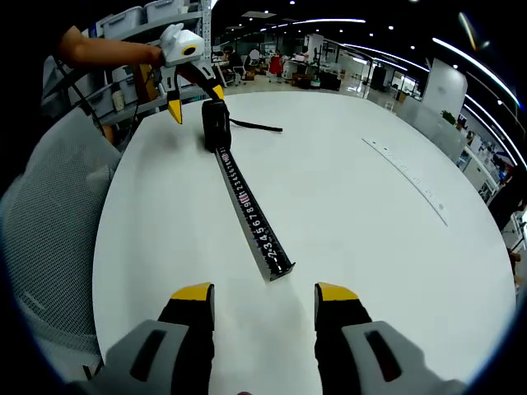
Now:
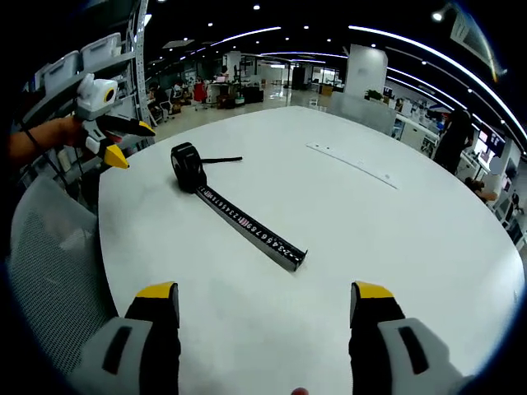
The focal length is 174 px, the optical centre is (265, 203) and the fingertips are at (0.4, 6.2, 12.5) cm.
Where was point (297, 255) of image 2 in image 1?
[282, 264]
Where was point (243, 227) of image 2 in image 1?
[240, 204]
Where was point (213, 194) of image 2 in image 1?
[229, 158]
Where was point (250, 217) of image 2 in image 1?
[252, 195]
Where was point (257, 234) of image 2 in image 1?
[250, 217]
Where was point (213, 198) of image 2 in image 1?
[227, 163]
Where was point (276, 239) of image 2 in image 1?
[268, 231]
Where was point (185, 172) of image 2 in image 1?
[213, 129]
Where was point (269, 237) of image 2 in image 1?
[261, 226]
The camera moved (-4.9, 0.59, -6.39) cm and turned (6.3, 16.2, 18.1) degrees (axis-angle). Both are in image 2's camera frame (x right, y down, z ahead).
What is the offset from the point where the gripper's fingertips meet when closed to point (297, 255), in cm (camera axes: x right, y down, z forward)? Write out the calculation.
Same point in image 1: (282, 264)
Lens distortion: small
Without the rotation = (282, 264) rotated by (-6.3, -16.2, -18.1) degrees = (255, 285)
Disparity in x = 255 − 297 = -42 px
Pixels from centre = 255 − 265 = -10 px
Depth = (focal length × move right − pixels from centre × move ahead) ÷ disparity = (174 × (-4.9) − (-10) × (-6.39)) ÷ (-42) = (-852.6 − 63.9) ÷ (-42) = -916.5 ÷ (-42) = 21.8 cm
Right of the camera ≈ 4.2 cm
Down from the camera ≈ 6.8 cm
Offset = (right, down, depth) − fingertips = (4.2, 6.8, 21.8) − (0.4, 6.2, 12.5) = (3.8, 0.6, 9.3) cm
Is that point where the fingertips would close? no
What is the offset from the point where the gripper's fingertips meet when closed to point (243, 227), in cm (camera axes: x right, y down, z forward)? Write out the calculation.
Same point in image 1: (240, 204)
Lens distortion: small
Without the rotation = (240, 204) rotated by (-6.3, -16.2, -18.1) degrees = (191, 241)
Disparity in x = 191 − 243 = -52 px
Pixels from centre = 191 − 265 = -74 px
Depth = (focal length × move right − pixels from centre × move ahead) ÷ disparity = (174 × (-4.9) − (-74) × (-6.39)) ÷ (-52) = (-852.6 − 472.86) ÷ (-52) = -1325.46 ÷ (-52) = 25.5 cm
Right of the camera = (x − centre x) × depth ÷ focal length = (243 − 265) × 25.5 ÷ 174 = -3.2 cm
Down from the camera = (y − centre y) × depth ÷ focal length = (227 − 203) × 25.5 ÷ 174 = 3.5 cm
Offset = (right, down, depth) − fingertips = (-3.2, 3.5, 25.5) − (0.4, 6.2, 12.5) = (-3.6, -2.7, 13.0) cm
Is that point where the fingertips would close? no
